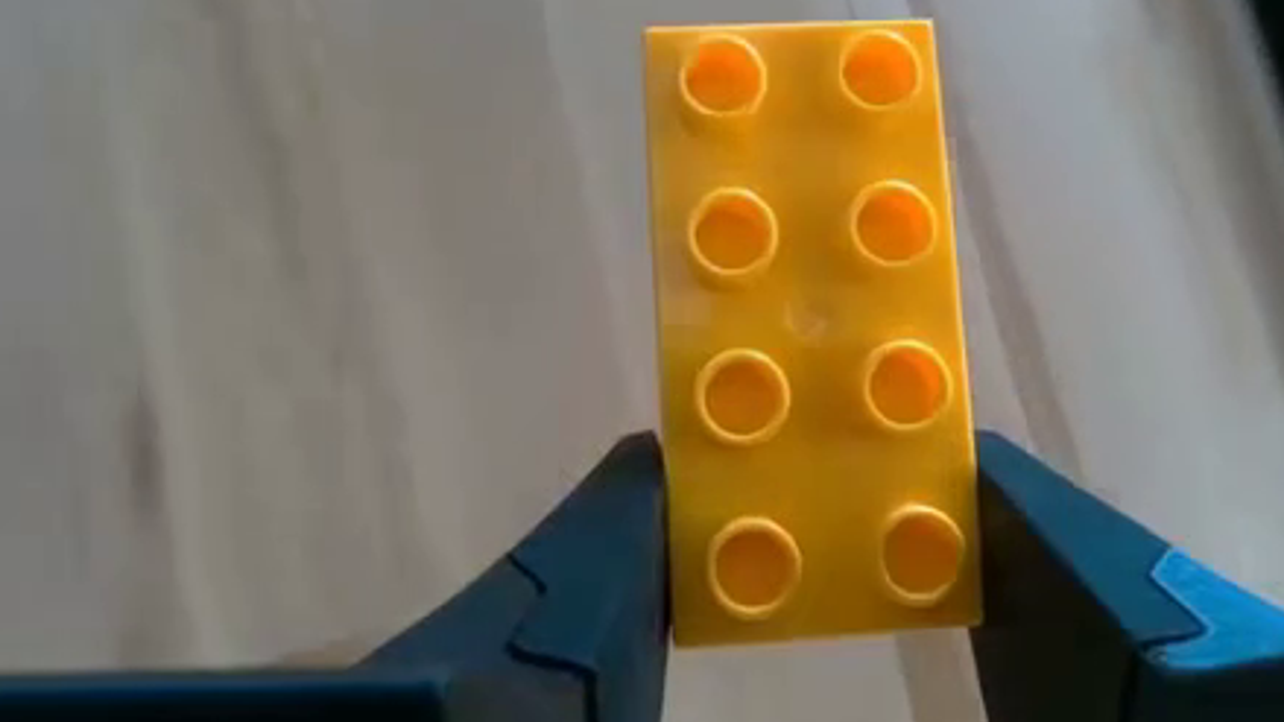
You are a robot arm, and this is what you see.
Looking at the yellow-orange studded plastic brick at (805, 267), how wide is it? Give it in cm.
2.9
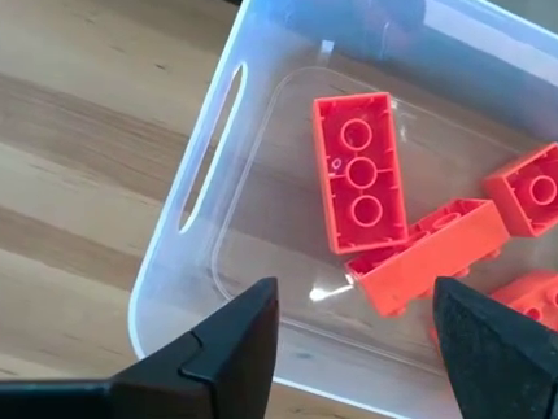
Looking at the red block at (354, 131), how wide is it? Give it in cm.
3.4
